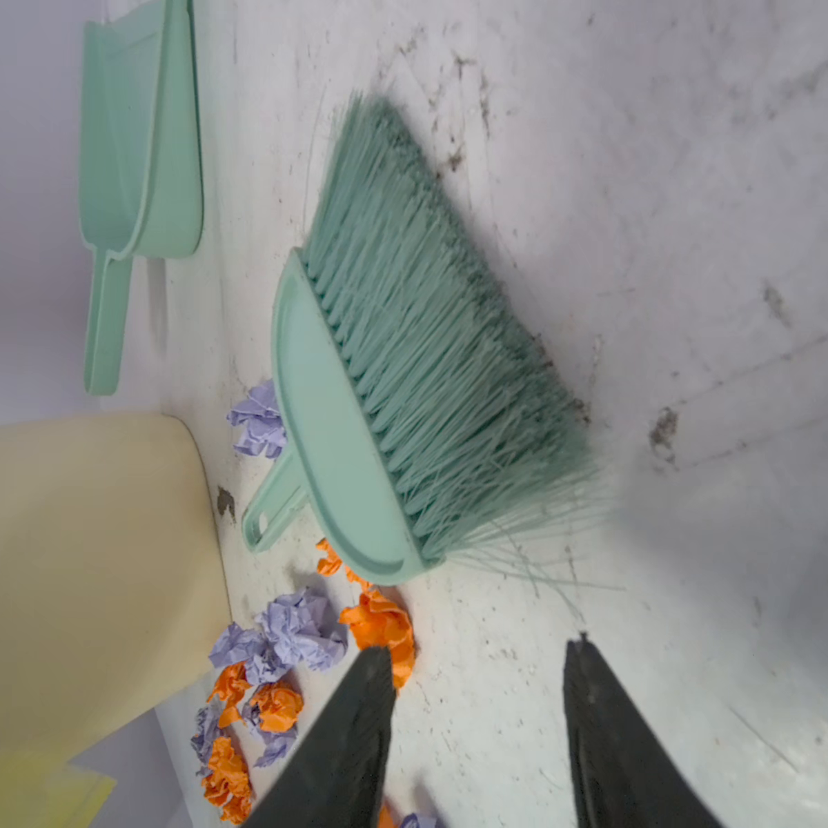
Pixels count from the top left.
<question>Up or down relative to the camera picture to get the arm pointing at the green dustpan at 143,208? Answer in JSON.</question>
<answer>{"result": "up"}</answer>
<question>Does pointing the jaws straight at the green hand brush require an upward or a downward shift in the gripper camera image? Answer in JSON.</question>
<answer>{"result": "up"}</answer>
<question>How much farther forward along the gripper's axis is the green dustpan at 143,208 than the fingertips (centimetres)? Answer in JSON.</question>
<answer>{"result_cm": 18}</answer>
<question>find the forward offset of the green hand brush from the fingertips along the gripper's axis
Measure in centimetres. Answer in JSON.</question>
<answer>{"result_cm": 5}</answer>
